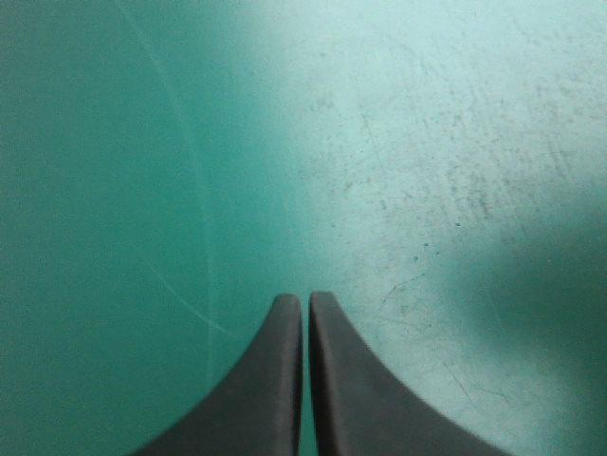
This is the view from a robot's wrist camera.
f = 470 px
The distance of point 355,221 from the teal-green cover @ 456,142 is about 0.111 m.
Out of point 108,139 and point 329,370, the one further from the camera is point 108,139.
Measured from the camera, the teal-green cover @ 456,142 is 0.401 m away.
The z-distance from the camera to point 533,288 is 0.358 m.
